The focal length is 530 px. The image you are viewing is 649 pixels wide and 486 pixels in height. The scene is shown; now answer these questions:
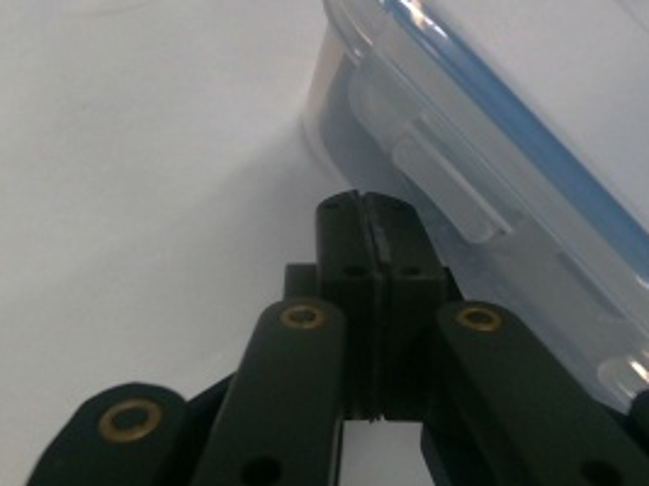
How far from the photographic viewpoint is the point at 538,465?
0.052 meters

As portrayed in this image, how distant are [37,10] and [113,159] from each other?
0.133 ft

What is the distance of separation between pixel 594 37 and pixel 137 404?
0.158m

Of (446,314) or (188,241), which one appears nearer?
(446,314)

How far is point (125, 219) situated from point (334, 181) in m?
0.048

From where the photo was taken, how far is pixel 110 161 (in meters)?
0.120

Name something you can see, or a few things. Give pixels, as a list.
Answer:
- clear side latch (450, 183)
- blue seal (540, 142)

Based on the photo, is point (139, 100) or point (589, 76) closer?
point (139, 100)

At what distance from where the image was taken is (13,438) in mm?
106

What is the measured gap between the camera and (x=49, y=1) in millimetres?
125

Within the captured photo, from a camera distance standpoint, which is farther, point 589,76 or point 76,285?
point 589,76

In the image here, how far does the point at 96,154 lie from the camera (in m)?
0.120

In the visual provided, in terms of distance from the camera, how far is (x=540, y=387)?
2.51 inches

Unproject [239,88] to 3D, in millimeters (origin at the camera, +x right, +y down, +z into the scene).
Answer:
(-21, -38, 130)

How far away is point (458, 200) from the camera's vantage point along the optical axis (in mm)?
93

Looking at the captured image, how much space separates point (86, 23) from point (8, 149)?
3.5 cm

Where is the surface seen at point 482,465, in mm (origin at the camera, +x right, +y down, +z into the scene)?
(20, 28, 66)

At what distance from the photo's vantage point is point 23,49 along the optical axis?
12.2 cm
